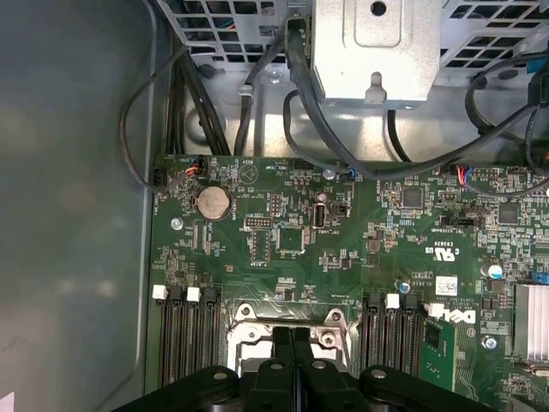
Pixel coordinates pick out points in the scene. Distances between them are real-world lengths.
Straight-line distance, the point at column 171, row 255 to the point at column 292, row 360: 122 mm.
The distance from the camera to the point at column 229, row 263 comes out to 213 mm.
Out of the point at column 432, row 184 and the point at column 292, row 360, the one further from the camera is the point at column 432, row 184.
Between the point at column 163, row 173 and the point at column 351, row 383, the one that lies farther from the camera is the point at column 163, row 173.
